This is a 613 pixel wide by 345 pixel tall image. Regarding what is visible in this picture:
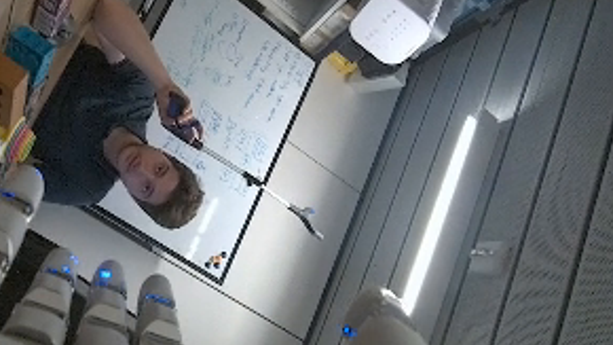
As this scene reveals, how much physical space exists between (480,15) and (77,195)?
2282mm

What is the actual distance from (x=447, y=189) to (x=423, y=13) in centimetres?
67.6

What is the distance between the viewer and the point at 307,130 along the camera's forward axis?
276.4 cm

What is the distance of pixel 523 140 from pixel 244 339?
1.46 meters

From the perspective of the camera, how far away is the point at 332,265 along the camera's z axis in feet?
8.81

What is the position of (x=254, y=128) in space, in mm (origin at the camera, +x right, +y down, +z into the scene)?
(-263, -190, 2298)

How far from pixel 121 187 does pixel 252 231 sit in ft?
2.60

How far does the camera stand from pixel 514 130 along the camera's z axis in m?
2.25

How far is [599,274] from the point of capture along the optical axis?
162.4cm

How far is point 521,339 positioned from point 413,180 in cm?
104.3

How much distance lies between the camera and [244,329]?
234.3 centimetres

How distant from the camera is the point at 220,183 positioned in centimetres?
215.4

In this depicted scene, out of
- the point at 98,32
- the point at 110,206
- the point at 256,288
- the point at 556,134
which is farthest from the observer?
the point at 256,288

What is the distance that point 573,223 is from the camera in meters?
1.79

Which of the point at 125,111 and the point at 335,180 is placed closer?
the point at 125,111

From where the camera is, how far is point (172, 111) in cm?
123.7

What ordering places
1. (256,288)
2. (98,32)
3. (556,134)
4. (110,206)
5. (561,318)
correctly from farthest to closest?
(256,288)
(556,134)
(110,206)
(561,318)
(98,32)

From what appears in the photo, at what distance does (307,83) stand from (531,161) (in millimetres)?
1013

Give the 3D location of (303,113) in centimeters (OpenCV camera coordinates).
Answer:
(-4.5, -29.4, 276.9)

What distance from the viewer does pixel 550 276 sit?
1730mm

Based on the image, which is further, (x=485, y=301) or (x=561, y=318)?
(x=485, y=301)

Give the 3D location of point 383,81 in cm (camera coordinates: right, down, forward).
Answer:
(39.0, -44.9, 290.8)

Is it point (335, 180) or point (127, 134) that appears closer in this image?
point (127, 134)
